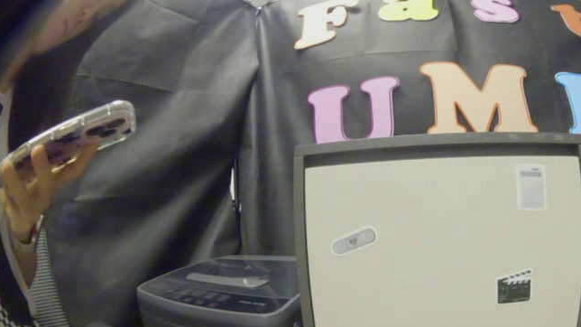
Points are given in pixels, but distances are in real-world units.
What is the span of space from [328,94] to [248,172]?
0.39 meters

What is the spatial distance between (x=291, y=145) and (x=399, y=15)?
65.7 centimetres

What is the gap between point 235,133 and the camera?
1032 millimetres

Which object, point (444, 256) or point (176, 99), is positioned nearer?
point (444, 256)

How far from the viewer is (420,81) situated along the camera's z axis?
0.81 meters

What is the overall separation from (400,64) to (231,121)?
0.58m

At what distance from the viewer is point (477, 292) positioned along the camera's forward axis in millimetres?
246

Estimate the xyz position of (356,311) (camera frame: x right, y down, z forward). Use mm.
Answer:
(69, 198, 301)

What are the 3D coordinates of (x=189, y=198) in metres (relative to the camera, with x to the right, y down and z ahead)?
(-0.315, 0.100, 0.875)

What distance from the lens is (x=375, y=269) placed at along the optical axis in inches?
11.97

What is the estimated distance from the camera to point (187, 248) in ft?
2.79

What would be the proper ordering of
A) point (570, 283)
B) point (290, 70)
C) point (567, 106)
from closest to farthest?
point (570, 283) → point (567, 106) → point (290, 70)

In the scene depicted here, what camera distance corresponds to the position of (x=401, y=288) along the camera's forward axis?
28.6cm

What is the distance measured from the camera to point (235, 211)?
995 mm

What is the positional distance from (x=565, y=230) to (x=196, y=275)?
706 millimetres

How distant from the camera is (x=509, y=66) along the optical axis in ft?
2.29

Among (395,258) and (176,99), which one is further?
(176,99)

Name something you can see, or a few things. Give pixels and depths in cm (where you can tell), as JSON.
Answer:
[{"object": "dark grey top-loading washing machine", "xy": [218, 316], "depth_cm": 40.1}, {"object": "tall beige cabinet", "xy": [444, 298], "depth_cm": 26.1}, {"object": "phone", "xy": [69, 135]}]
